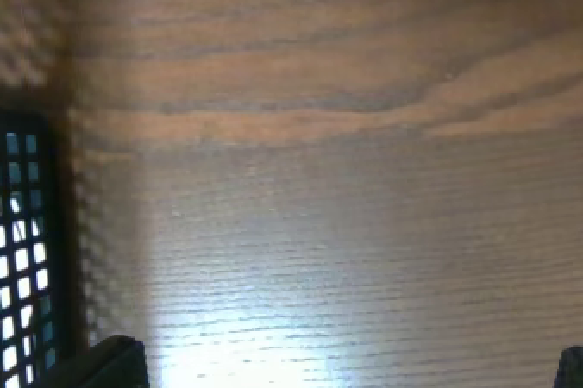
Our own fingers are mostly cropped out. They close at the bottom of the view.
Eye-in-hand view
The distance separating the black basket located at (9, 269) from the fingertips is 18 cm.
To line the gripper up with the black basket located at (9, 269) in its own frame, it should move 13 cm left and 5 cm down.
